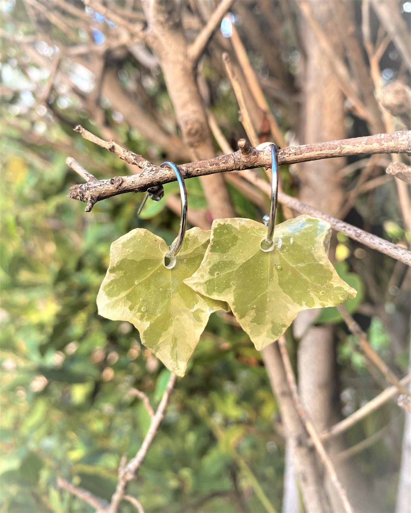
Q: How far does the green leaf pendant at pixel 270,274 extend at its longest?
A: 4.0 cm.
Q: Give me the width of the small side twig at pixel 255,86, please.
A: 0.5 cm.
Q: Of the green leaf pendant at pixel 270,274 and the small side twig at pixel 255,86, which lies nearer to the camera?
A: The green leaf pendant.
